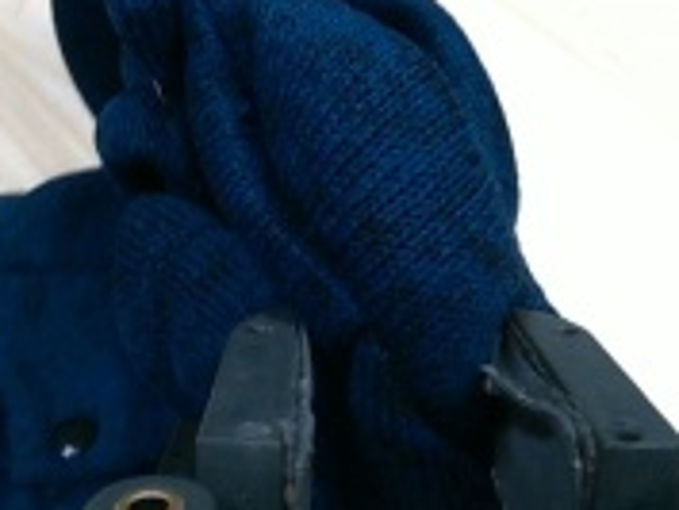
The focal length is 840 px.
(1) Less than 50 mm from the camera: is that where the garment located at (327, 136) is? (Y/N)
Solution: N.
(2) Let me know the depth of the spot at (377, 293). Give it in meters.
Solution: It's roughly 0.098 m from the lens.
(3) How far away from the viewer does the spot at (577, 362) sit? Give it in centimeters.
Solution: The depth is 8.7 cm.
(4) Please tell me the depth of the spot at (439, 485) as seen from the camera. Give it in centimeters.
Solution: The spot at (439, 485) sits about 10.7 cm away.
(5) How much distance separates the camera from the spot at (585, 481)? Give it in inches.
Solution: It's 2.9 in away.
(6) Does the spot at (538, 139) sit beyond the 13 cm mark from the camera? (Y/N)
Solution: Y.
